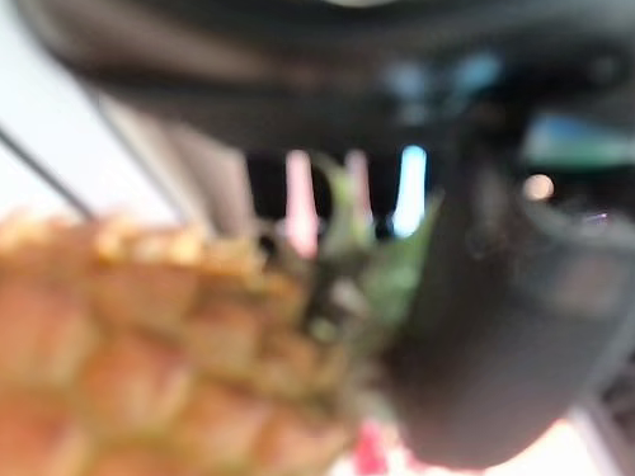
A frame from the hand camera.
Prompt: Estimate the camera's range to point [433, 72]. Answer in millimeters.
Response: 52 millimeters

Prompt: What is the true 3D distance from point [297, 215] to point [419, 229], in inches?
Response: 2.2 inches

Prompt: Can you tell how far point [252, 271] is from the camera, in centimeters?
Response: 9.6 centimeters

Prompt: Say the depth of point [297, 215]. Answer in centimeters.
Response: 12.7 centimeters

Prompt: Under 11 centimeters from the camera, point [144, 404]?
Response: yes

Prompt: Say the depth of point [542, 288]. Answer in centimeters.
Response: 4.6 centimeters

